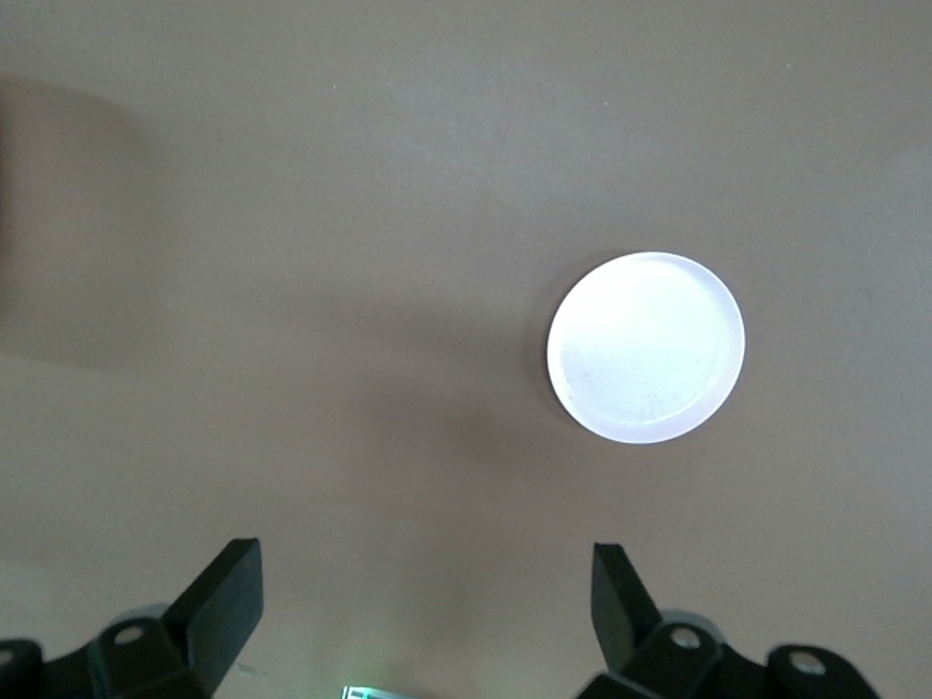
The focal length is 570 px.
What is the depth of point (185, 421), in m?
0.573
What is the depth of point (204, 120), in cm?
50.6
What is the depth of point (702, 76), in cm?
49.1
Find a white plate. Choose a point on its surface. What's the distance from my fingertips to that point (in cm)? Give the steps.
Where the fingertips would meet: at (432, 556), depth ≈ 16.4 cm
White plate: at (645, 345), depth ≈ 54.5 cm
Forward = object depth − fingertip depth = 54.5 − 16.4 = 38.1 cm
Right of the fingertips ≈ 18.1 cm
Down from the fingertips ≈ -6.5 cm
Straight-line distance = √(forward² + right² + down²) = √(38.1² + 18.1² + (-6.5)²) = 42.7 cm
